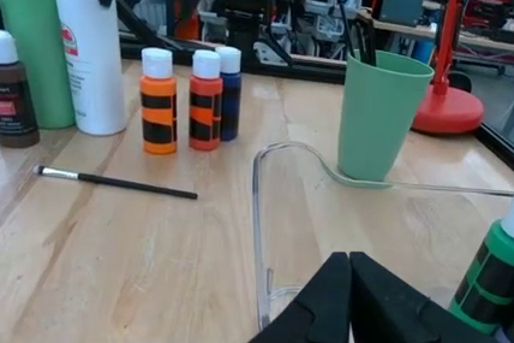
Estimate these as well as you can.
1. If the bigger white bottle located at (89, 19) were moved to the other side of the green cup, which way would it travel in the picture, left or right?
right
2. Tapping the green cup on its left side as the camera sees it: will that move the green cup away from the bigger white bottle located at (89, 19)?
yes
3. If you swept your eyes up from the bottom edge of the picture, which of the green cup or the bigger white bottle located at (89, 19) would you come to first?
the green cup
